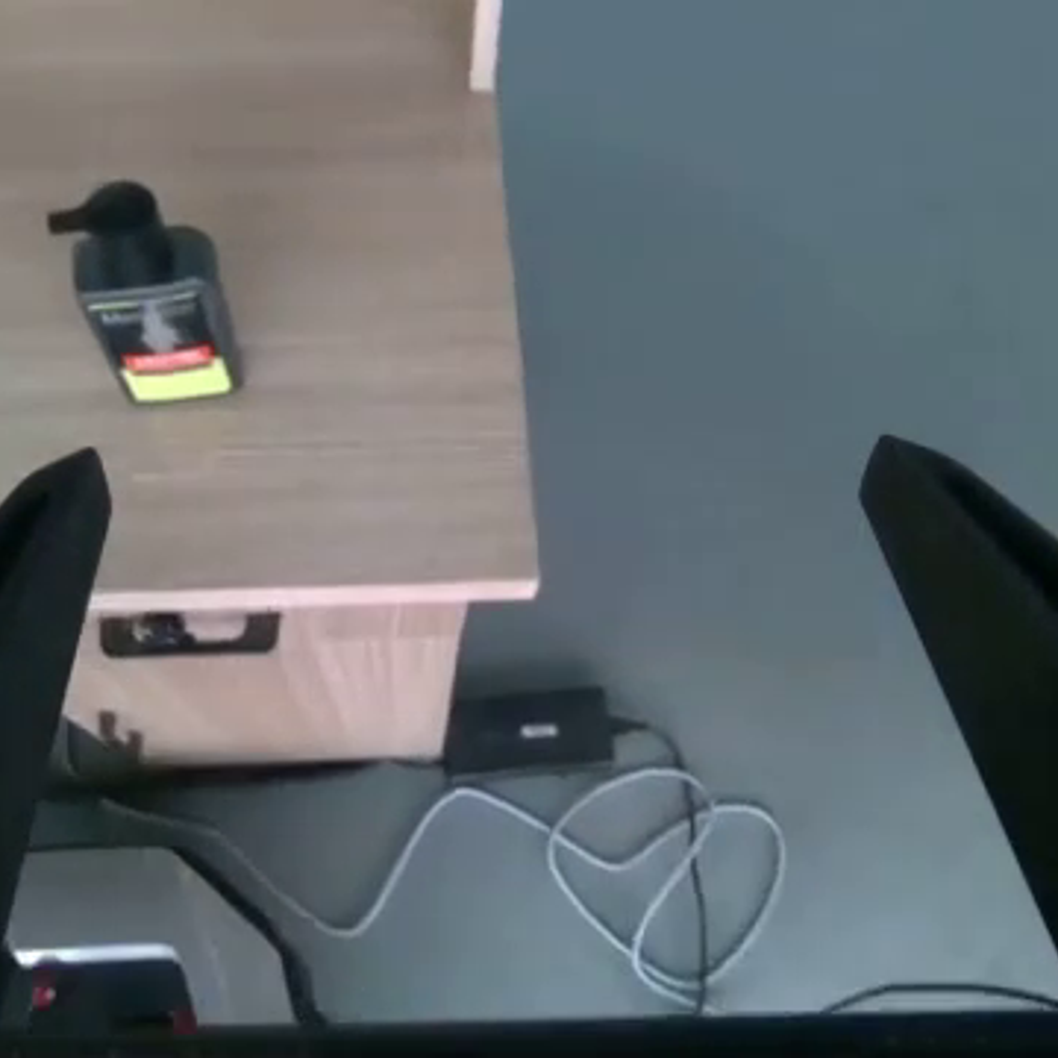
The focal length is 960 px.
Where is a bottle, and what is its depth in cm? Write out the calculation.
Position in the image: (151, 295)
Endpoints: (89, 319), (214, 270)
Apparent size = √((214 - 89)² + (319 - 270)²) = 134 px
Actual size ≈ 6.2 cm
Distance = focal length × actual size / apparent size = 960 × 6.2 / 134 = 44.4 cm
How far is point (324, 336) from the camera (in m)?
0.537
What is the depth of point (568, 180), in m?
1.517
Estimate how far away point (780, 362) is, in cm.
139.4
